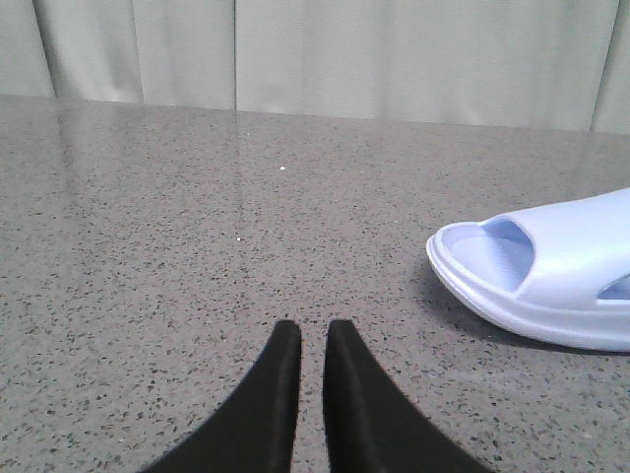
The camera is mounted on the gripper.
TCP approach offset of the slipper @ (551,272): 10.7 cm
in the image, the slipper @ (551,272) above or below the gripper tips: above
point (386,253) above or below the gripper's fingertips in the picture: above
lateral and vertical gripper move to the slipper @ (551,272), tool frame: 11.3 cm right, then 3.3 cm down
